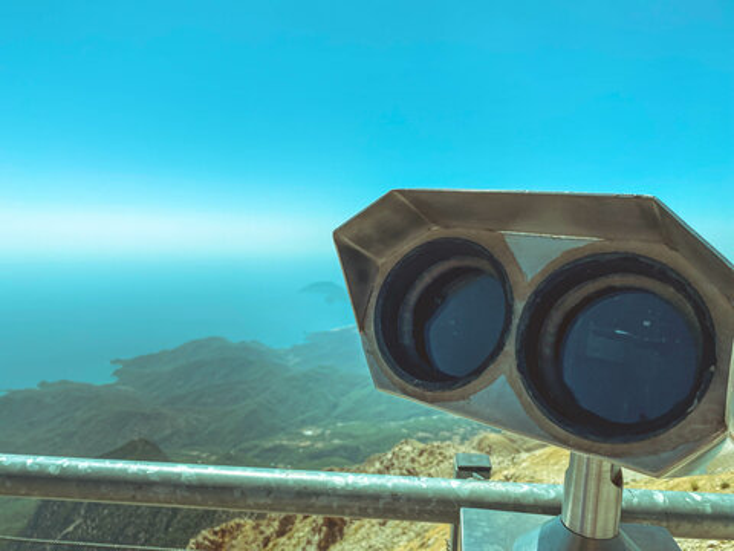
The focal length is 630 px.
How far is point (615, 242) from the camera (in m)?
0.40
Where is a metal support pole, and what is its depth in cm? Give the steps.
Pixel: (592, 498)
Endpoints: (586, 455), (595, 537)
Size in pixels = √((595 - 586)² + (537 - 455)²) = 82 px
Physical size ≈ 6.0 cm
Distance = focal length · physical size / size in pixels = 630 · 6.0 / 82 = 46.1 cm
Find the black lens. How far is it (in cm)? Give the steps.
Pixel: (615, 348)
Endpoints: (517, 337), (714, 357)
Size in pixels = √((714 - 517)² + (357 - 337)²) = 198 px
Physical size ≈ 13.0 cm
Distance = focal length · physical size / size in pixels = 630 · 13.0 / 198 = 41.4 cm
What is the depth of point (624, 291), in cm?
42.1
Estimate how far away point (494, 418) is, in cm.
43.0
